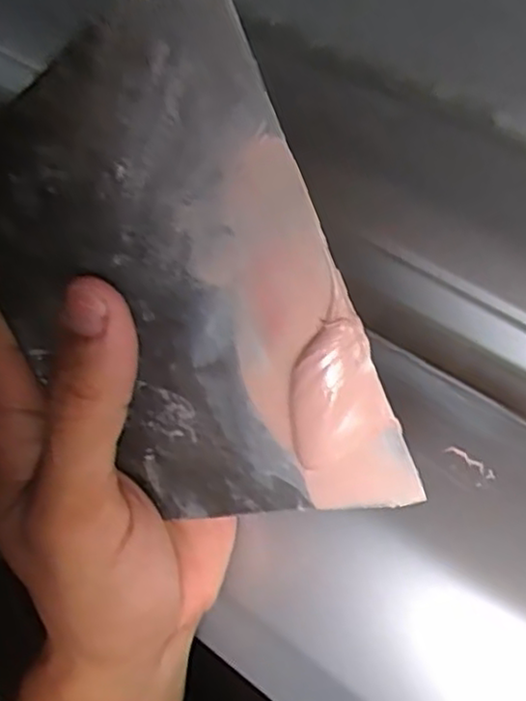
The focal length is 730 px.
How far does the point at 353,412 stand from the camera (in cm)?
19.4

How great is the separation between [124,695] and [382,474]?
0.415 ft

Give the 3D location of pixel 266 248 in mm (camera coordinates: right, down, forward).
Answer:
(1, -25, 189)

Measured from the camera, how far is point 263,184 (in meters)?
0.183

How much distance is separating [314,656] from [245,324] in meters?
0.130

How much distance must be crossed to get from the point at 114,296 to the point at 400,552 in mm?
127

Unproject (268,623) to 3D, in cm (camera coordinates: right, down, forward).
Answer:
(0.2, 10.1, 26.2)

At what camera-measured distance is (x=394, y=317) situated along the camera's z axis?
0.326 meters

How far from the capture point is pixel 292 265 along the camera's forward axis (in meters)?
0.188

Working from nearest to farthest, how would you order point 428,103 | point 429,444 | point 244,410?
point 244,410 < point 429,444 < point 428,103

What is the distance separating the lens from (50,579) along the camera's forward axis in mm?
206

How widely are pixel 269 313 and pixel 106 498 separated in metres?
0.068

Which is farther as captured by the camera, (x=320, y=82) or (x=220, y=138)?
(x=320, y=82)

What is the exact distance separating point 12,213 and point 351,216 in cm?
17.5

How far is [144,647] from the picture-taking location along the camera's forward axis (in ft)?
0.748

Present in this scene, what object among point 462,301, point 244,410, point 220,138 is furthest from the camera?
point 462,301

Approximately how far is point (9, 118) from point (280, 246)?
77 millimetres

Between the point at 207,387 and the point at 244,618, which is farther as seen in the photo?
the point at 244,618

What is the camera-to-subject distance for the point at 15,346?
0.224 metres

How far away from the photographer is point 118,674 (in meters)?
0.234

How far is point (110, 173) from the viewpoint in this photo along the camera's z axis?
198 millimetres

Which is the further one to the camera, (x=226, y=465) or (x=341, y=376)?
(x=226, y=465)

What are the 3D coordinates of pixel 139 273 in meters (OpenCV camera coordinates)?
(-0.033, -0.020, 0.205)
